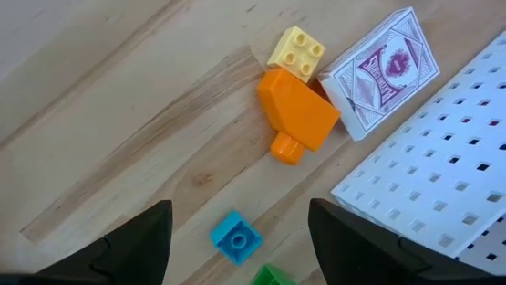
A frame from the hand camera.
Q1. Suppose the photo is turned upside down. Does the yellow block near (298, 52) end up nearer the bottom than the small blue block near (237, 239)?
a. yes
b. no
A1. a

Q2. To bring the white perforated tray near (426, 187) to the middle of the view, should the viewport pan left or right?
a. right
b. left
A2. a

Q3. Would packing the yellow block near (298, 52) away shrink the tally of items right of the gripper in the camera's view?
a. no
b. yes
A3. b

